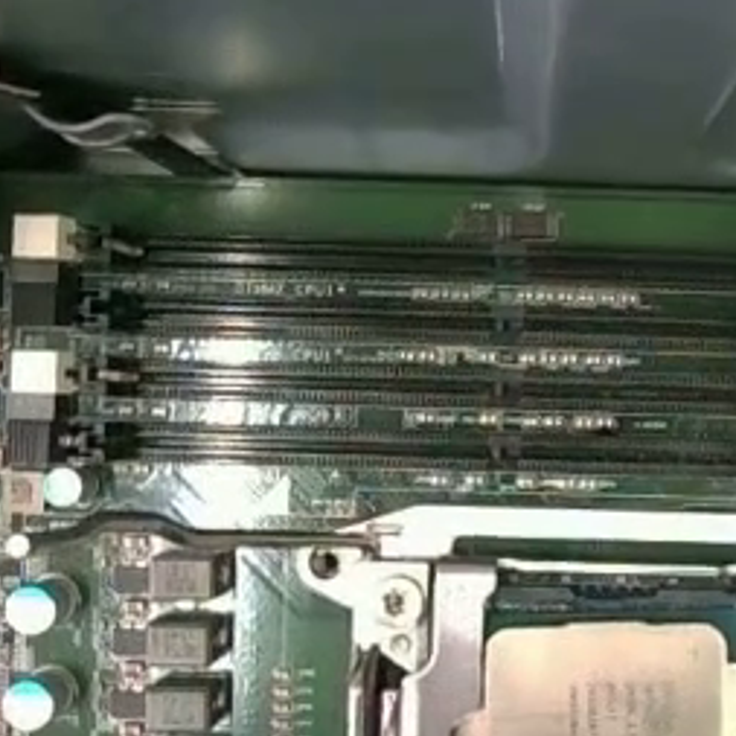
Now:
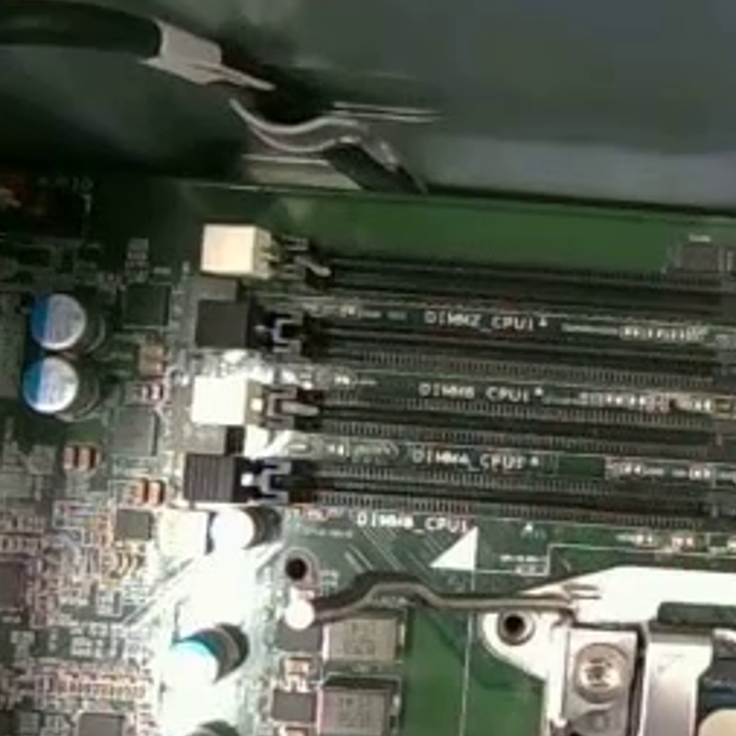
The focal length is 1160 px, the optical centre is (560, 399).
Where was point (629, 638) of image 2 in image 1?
[422, 569]
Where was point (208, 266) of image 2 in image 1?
[19, 252]
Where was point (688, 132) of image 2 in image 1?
[439, 112]
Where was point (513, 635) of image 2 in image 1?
[324, 571]
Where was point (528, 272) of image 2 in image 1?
[323, 243]
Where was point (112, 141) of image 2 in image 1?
out of view
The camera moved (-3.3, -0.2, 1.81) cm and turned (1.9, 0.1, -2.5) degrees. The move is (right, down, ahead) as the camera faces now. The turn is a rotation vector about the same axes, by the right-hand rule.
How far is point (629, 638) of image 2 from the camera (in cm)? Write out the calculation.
In image 1: (422, 569)
Lens distortion: small
Without the rotation = (422, 569) rotated by (-1.9, -0.1, 2.5) degrees = (411, 602)
Disparity in x = 411 - 629 = -218 px
Pixels from centre = 411 - 560 = -149 px
Depth = (focal length × move right - pixels from centre × move ahead) / disparity = (1160 × (-3.3) - (-149) × 1.81) / (-218) = (-3828 - (-269.69)) / (-218) = -3558.31 / (-218) = 16.3 cm
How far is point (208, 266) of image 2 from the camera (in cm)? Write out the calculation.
In image 1: (19, 252)
Lens distortion: small
Without the rotation = (19, 252) rotated by (-1.9, -0.1, 2.5) degrees = (25, 267)
Disparity in x = 25 - 208 = -183 px
Pixels from centre = 25 - 560 = -535 px
Depth = (focal length × move right - pixels from centre × move ahead) / disparity = (1160 × (-3.3) - (-535) × 1.81) / (-183) = (-3828 - (-968.35)) / (-183) = -2859.65 / (-183) = 15.6 cm
